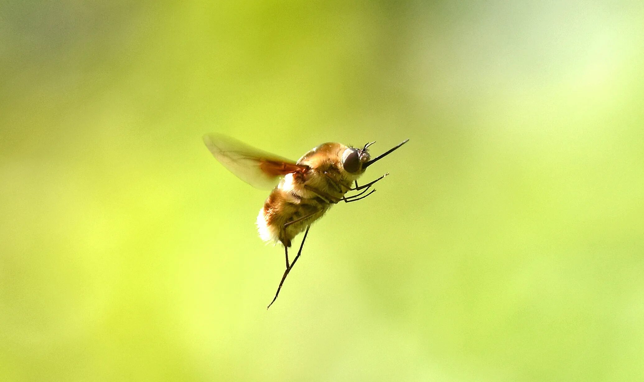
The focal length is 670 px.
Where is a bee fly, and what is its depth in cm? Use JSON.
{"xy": [296, 184], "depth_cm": 5.9}
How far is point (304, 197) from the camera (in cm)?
5.9
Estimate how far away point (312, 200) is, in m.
0.059
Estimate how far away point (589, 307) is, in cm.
8.3
